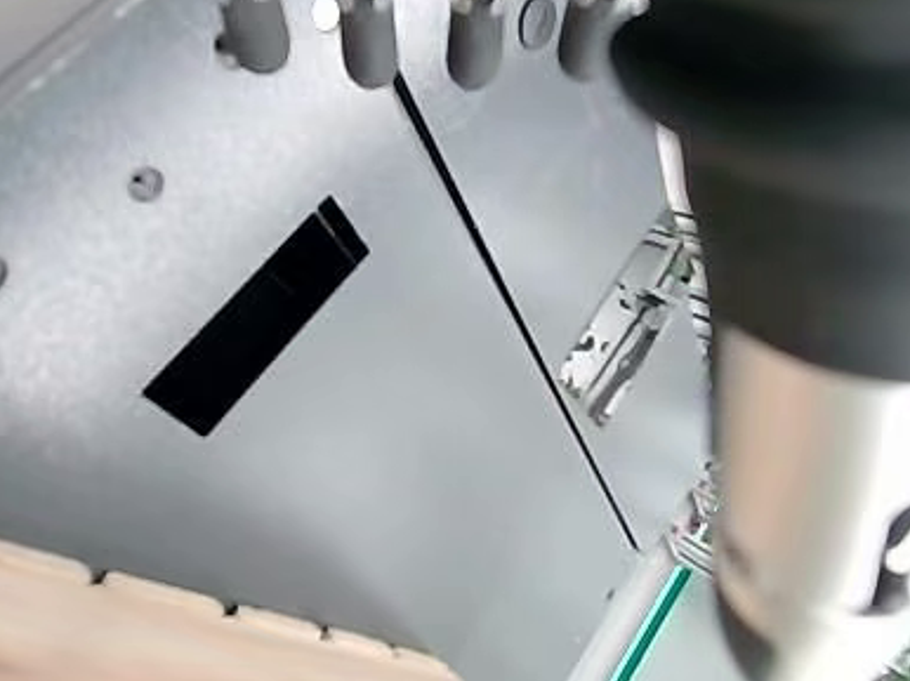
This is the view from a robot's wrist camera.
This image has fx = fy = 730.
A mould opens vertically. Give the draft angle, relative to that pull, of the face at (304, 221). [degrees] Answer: 90 degrees
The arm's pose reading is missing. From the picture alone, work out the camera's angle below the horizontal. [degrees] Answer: 37 degrees
